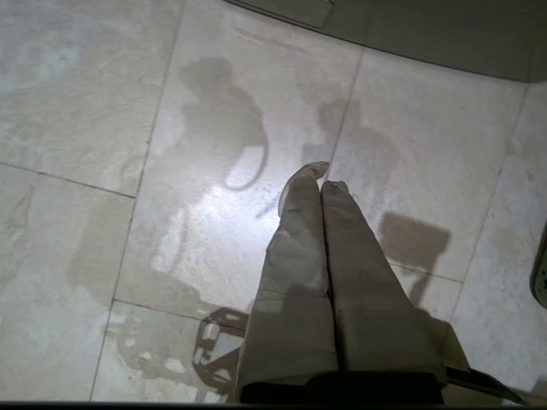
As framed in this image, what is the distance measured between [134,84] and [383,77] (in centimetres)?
49.1

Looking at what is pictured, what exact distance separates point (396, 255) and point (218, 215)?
1.242ft

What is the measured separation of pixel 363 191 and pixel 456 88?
287mm

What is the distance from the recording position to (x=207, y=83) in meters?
0.736

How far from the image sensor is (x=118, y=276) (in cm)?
75.8

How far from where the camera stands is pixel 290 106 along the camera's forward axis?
74.5cm

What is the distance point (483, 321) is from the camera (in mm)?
798

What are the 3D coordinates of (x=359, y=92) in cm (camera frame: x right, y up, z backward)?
(17.1, 22.7, -74.9)

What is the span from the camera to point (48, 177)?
0.737 meters

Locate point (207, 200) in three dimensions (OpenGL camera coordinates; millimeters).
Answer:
(-133, 9, -751)

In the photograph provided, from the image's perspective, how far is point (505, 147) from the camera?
2.529 ft

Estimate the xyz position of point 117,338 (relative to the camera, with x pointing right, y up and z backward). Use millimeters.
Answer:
(-322, -275, -769)

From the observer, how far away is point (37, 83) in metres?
0.720

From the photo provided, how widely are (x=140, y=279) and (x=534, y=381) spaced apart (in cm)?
89.8

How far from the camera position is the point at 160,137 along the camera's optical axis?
739mm

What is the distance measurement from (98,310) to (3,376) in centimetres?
24.1

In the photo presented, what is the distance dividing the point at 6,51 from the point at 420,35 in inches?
29.83

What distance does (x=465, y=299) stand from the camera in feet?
2.598
